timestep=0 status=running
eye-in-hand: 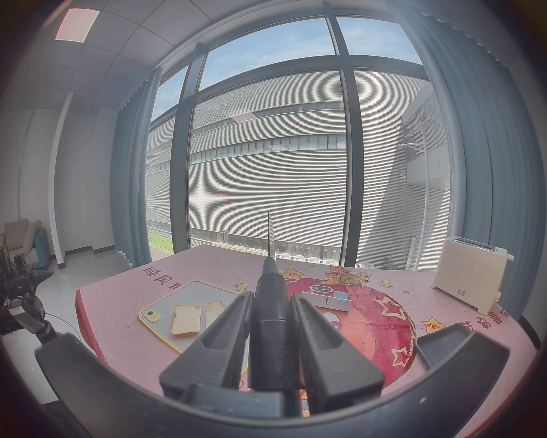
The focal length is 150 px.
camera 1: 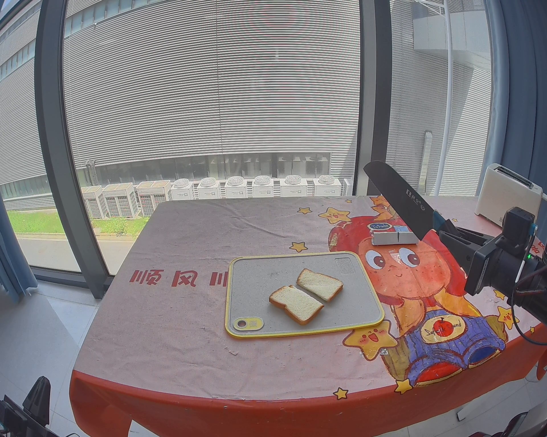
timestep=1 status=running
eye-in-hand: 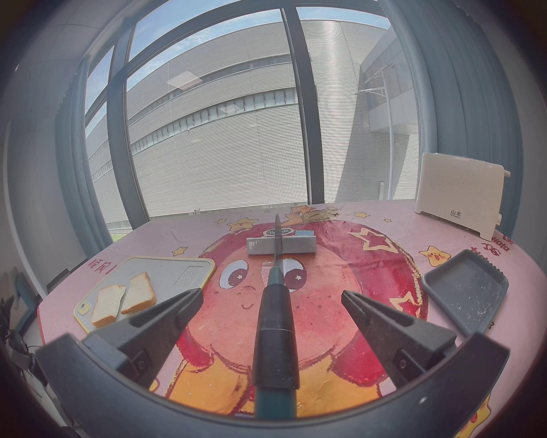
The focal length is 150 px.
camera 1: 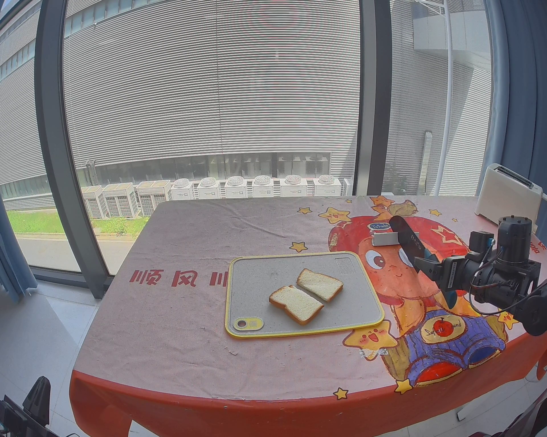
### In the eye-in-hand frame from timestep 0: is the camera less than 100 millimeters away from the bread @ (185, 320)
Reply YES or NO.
NO

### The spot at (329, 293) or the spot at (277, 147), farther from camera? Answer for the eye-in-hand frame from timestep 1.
the spot at (277, 147)

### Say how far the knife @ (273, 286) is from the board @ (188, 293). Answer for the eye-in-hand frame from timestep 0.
~352 millimeters

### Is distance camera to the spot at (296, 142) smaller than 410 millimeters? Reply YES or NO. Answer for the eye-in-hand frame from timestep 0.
NO

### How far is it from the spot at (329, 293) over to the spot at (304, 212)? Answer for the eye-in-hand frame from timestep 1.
~282 millimeters

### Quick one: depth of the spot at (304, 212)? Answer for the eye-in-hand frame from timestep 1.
~416 millimeters

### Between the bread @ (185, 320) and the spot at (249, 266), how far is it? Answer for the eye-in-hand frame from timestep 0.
~302 millimeters

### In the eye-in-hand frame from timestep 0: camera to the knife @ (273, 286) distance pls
~84 millimeters

